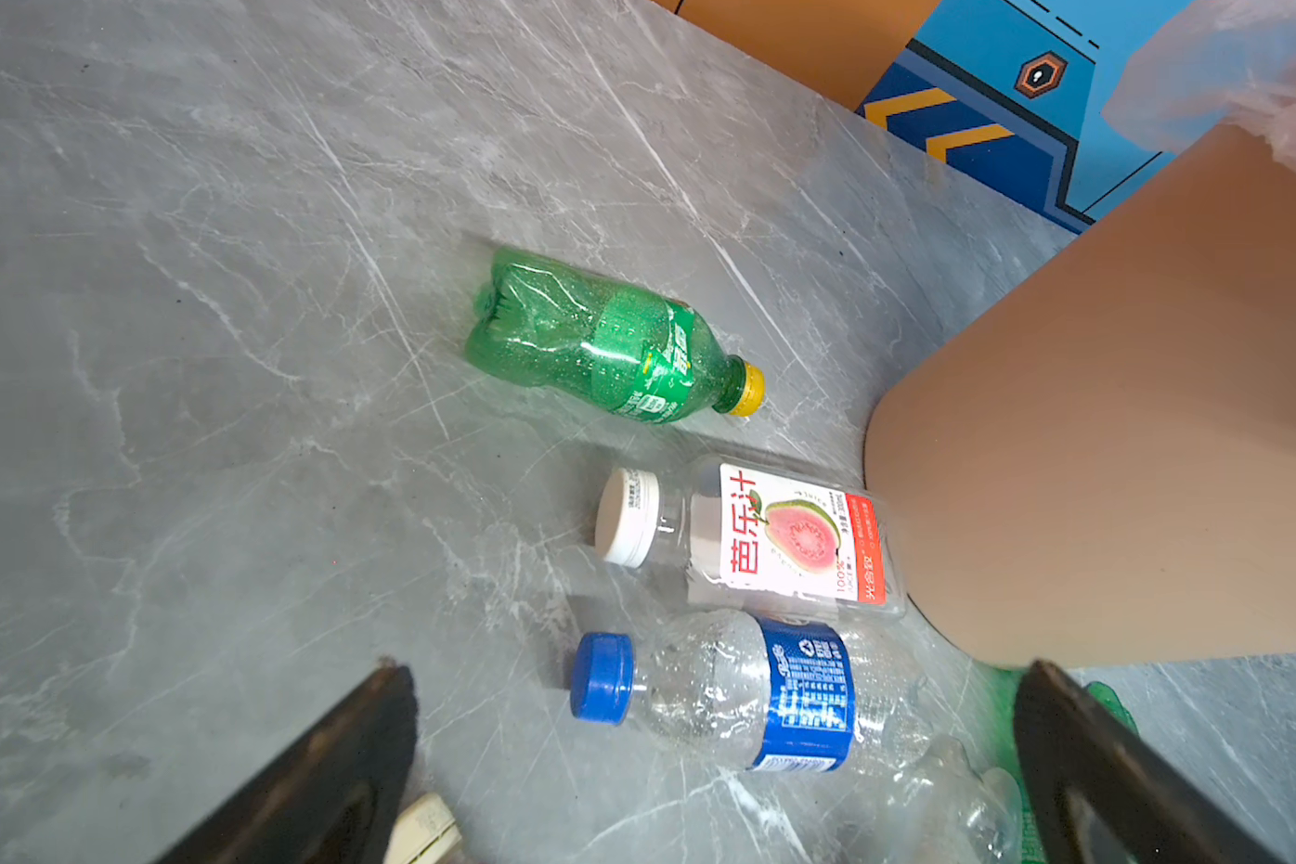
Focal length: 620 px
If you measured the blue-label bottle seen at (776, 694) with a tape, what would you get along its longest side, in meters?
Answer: around 0.150 meters
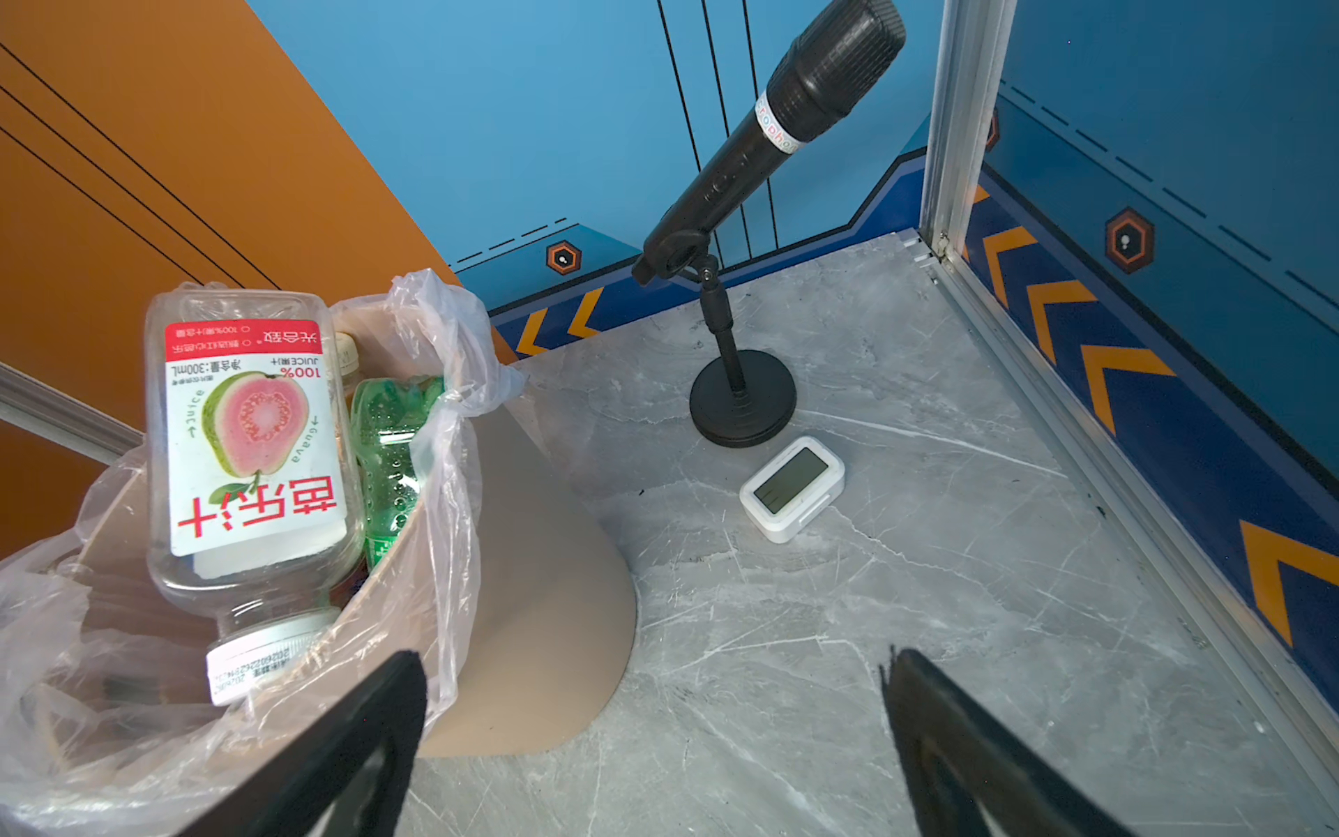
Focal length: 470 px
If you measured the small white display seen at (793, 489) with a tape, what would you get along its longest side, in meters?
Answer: around 0.090 meters
